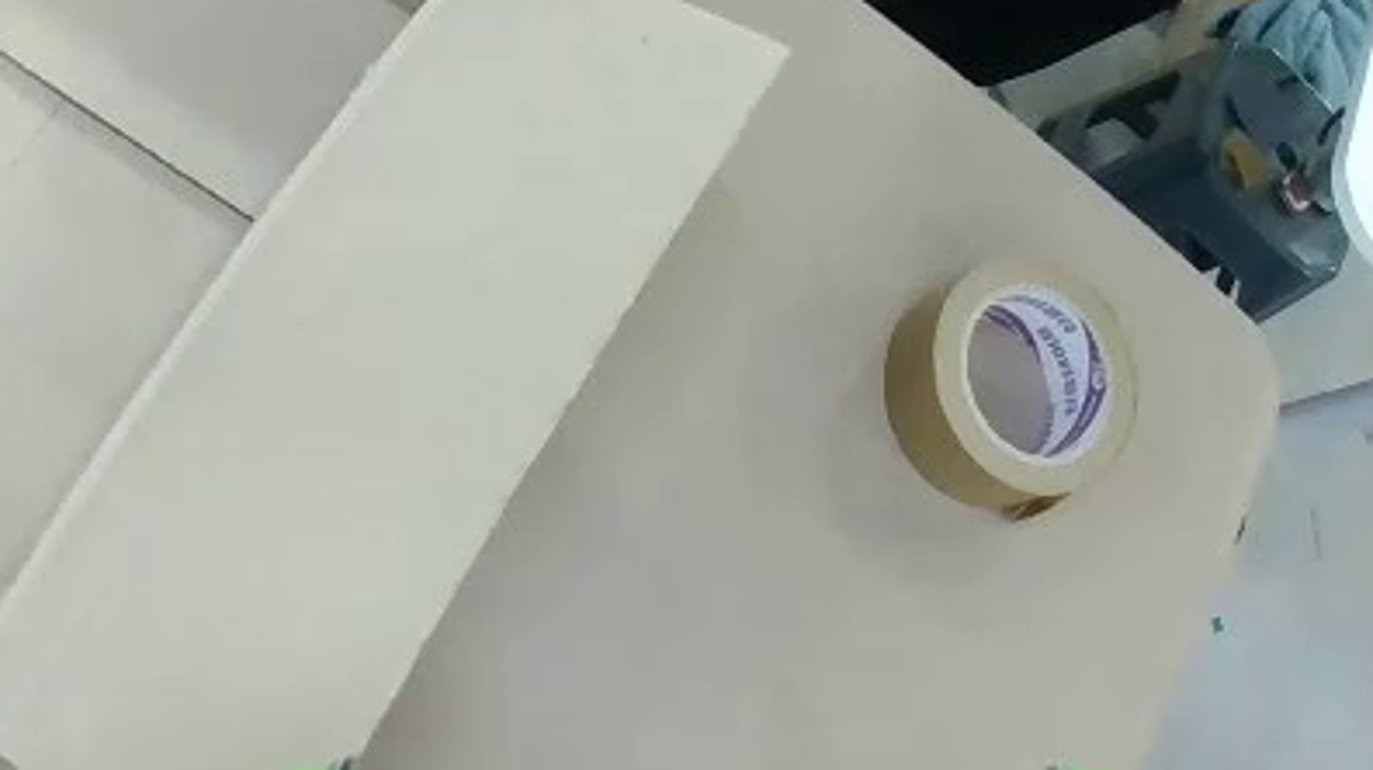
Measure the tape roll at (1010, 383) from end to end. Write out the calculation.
Physical span ≈ 10.6 cm
Edge pixels: (955, 285), (1069, 495)
Span in the image = sqrt((1069 - 955)^2 + (495 - 285)^2) = 239 px
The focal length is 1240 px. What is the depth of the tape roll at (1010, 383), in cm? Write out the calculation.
Distance = focal length * physical span / span in the image = 1240 * 10.6 / 239 = 55.0 cm
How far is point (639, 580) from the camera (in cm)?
52.1
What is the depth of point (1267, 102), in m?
1.33
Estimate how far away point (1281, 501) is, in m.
1.74
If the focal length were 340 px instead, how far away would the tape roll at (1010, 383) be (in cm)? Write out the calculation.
Distance = focal length * physical span / span in the image = 340 * 10.6 / 239 = 15.1 cm
